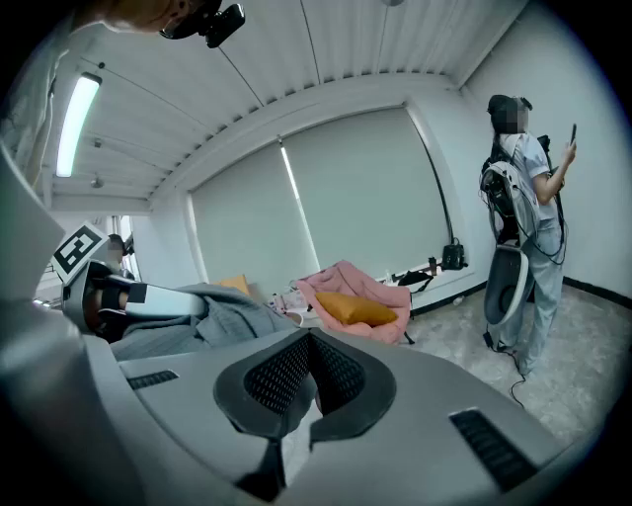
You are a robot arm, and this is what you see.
- Is the pink padded armchair located at column 366, row 286 nearer than 70 cm to the camera or not?
Options: No | Yes
- No
- How far away from the viewer does point column 425, row 313 sit?
Options: 607 cm | 141 cm | 1261 cm | 292 cm
- 141 cm
- Determine whether point column 369, row 274 is positioned farther from the camera than point column 294, row 350.
Options: No | Yes
- Yes
- How far does point column 358, row 176 lie from the point of view of this shot?
Options: 264 cm | 444 cm | 157 cm
- 157 cm
- Compute the depth of point column 300, row 268 in camera coordinates.
Options: 185 cm | 75 cm | 48 cm | 118 cm
- 185 cm
- Find the distance between point column 383, row 139 and the camera.
Options: 81 cm | 144 cm
- 144 cm
- Is the camera more than 110 cm away from point column 329, row 184?
Options: Yes | No
- Yes
